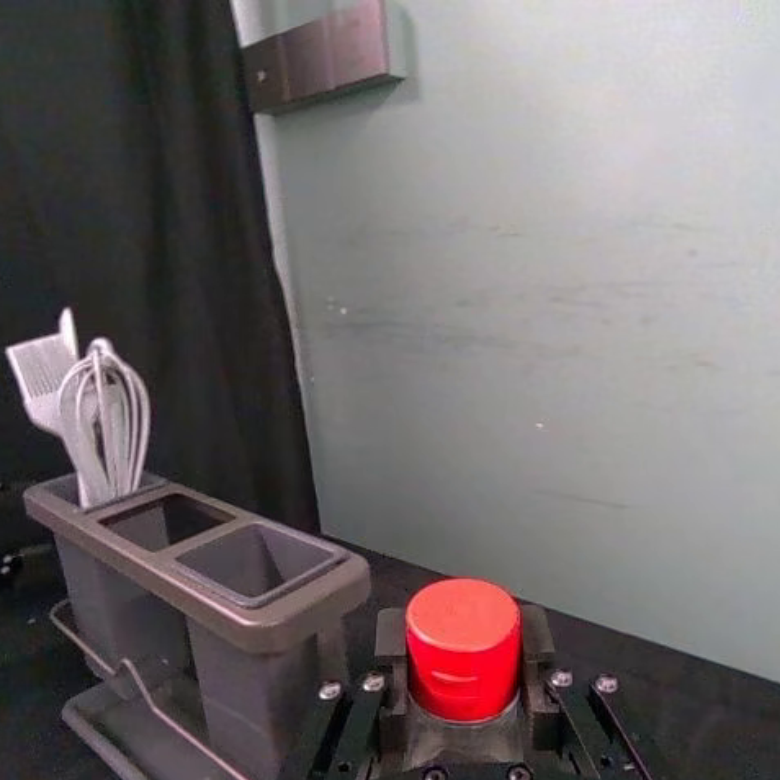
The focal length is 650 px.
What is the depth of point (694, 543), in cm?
73.1
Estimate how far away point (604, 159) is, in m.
0.68
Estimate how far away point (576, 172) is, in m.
0.70
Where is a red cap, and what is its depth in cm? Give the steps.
Position in the image: (465, 650)
Endpoints: (464, 579), (464, 721)
Apparent size = 721 - 579 = 142 px
True size: about 3.0 cm
Distance from the camera = focal length * true size / apparent size = 650 * 3.0 / 142 = 13.7 cm
